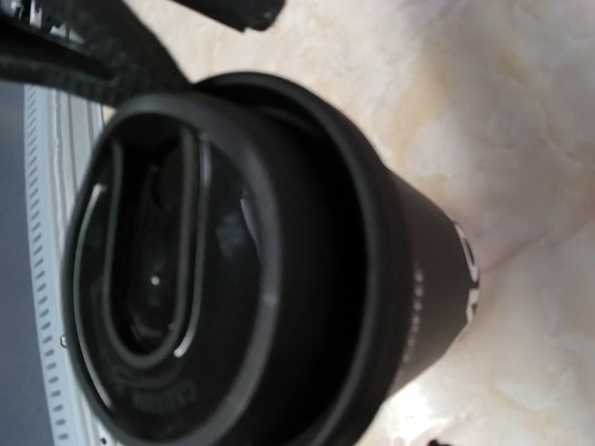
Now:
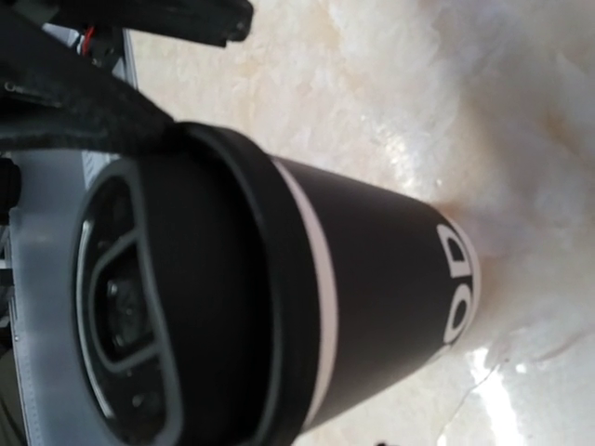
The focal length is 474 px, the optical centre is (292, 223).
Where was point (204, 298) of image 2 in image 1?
moved
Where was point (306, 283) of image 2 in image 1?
moved
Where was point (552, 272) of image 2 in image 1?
[499, 187]
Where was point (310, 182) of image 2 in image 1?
moved
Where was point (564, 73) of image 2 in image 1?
[519, 21]
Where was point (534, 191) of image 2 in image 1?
[485, 117]
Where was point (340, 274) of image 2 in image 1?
moved
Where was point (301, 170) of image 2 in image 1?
moved
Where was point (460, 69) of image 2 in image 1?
[426, 14]
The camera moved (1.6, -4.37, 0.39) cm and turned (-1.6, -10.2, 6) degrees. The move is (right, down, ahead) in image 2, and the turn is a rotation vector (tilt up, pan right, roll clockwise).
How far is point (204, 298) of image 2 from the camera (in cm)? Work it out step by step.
In image 1: it moved, so can't triangulate
Depth ≈ 7.7 cm
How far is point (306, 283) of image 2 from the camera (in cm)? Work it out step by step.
In image 1: it moved, so can't triangulate
Depth ≈ 8.4 cm
